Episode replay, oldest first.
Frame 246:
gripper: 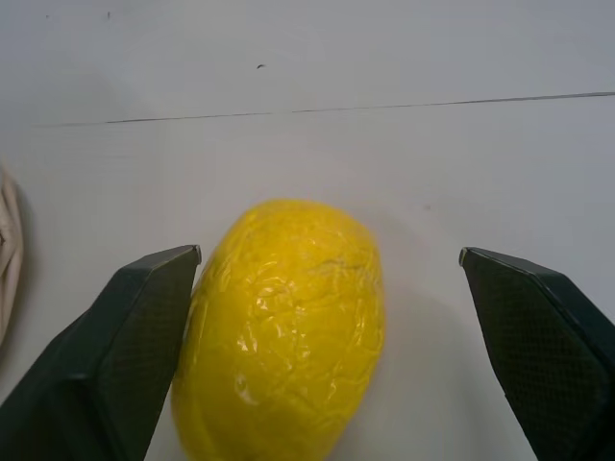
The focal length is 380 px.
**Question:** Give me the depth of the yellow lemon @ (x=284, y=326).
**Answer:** 74 mm

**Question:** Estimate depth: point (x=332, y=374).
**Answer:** 74 mm

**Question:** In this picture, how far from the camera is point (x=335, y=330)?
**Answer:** 77 mm

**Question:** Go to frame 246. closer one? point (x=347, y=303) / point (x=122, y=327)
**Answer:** Point (x=122, y=327)

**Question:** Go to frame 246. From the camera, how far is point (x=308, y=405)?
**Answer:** 71 mm

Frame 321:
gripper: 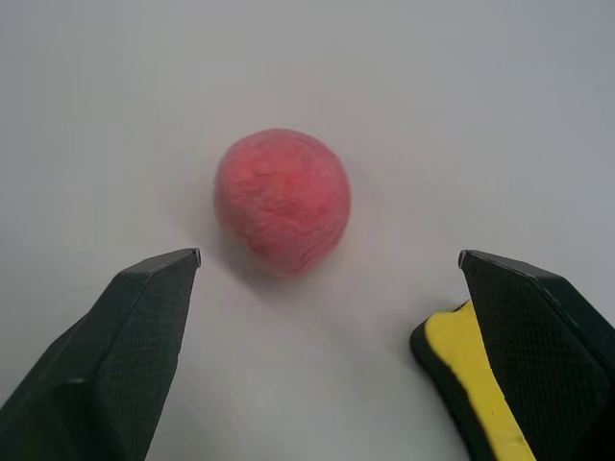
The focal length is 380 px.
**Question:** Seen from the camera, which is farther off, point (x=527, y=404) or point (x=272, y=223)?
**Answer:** Point (x=272, y=223)

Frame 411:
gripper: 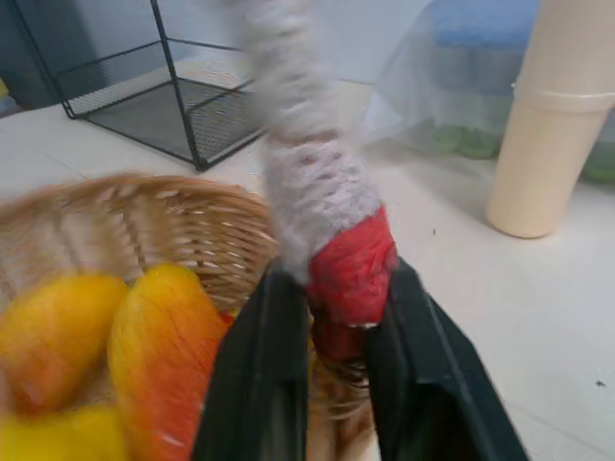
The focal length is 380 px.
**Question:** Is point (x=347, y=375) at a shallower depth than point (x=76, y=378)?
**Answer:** Yes

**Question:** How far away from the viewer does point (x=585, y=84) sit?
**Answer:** 208 mm

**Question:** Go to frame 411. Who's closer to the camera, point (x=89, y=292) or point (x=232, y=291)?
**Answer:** Point (x=89, y=292)

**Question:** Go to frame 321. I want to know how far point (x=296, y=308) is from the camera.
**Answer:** 189 mm

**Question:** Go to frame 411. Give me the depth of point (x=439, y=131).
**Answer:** 377 mm

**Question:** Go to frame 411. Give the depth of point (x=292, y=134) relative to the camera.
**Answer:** 69 mm

